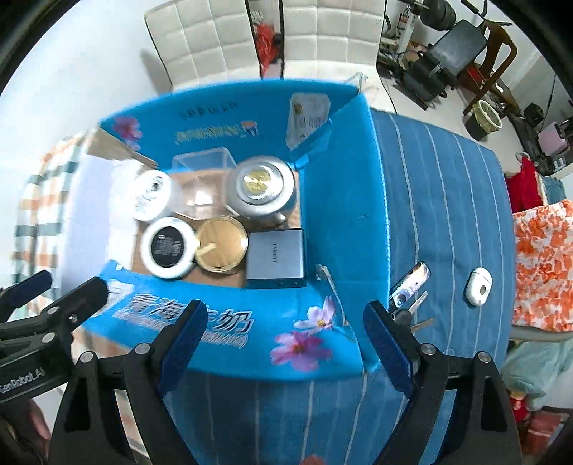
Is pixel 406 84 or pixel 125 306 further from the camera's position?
pixel 406 84

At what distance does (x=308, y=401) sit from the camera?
0.710 feet

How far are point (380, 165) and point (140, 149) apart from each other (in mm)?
286

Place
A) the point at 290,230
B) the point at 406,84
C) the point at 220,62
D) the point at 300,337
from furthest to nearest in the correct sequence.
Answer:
1. the point at 406,84
2. the point at 220,62
3. the point at 290,230
4. the point at 300,337

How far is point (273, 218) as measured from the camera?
0.212 m

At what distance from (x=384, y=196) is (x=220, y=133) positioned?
187mm

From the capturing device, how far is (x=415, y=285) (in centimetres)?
23.3

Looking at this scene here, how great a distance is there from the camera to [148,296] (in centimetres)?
21.1

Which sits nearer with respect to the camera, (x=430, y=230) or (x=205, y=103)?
(x=205, y=103)

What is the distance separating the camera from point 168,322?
0.576ft

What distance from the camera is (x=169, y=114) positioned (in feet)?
0.634

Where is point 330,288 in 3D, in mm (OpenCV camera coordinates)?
(40, 41, 189)

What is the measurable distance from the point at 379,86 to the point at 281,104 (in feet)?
2.433

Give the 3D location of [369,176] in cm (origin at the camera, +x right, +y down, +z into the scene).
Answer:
(6.5, -5.0, 15.4)

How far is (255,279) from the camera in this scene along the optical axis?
0.200 meters

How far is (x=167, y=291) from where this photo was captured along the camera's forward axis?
8.81 inches

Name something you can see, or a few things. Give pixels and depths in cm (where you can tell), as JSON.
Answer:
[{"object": "striped blue cloth", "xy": [447, 200], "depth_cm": 25.0}, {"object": "grey charger block", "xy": [275, 259], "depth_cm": 20.4}, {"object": "white earbud case", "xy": [478, 286]}]

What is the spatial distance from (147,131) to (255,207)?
0.579ft
